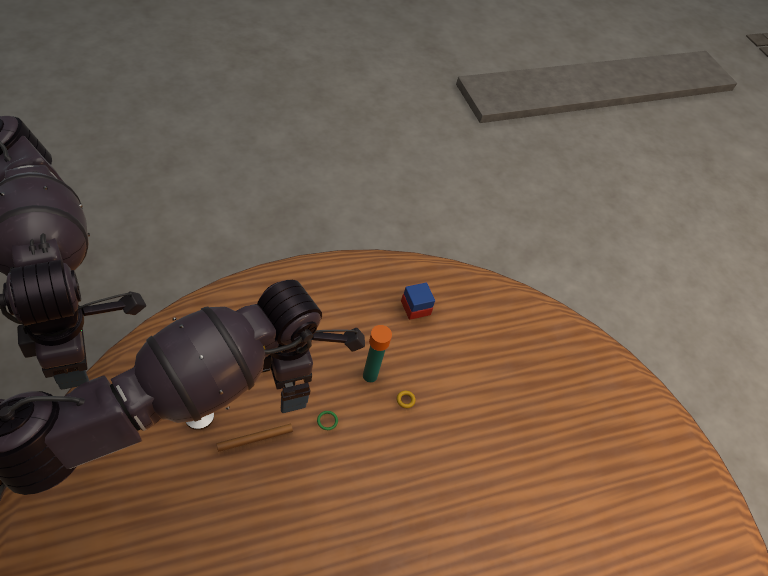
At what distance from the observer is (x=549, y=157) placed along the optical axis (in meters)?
3.199

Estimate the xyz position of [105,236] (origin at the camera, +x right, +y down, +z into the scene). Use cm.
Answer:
(-105.4, -19.5, 254.5)

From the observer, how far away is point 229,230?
2.651m

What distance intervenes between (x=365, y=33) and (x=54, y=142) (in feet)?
5.468

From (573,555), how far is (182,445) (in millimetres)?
719

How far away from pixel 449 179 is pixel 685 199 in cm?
114.0

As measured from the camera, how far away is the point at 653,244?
2.958 m

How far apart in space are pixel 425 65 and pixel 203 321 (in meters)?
2.945

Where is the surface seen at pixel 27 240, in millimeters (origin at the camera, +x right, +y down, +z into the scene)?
(-444, -59, 838)

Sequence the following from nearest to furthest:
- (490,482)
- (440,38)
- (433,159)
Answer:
(490,482) < (433,159) < (440,38)

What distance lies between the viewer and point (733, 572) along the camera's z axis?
1.211 metres

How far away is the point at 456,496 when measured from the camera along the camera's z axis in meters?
1.217

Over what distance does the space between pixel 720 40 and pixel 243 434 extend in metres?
4.062

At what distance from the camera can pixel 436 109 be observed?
3.284 metres

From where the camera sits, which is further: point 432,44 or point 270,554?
point 432,44

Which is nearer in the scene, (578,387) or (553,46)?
(578,387)

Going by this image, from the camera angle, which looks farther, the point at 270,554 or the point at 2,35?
the point at 2,35

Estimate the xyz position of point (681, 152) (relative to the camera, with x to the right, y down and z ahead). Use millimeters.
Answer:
(1492, -679, 3372)

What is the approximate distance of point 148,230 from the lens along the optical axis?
259.2cm

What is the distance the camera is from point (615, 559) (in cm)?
119.3

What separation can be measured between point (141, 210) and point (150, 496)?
1.736m

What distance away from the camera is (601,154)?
3269mm

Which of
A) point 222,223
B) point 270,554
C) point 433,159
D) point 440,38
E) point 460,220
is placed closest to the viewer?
point 270,554
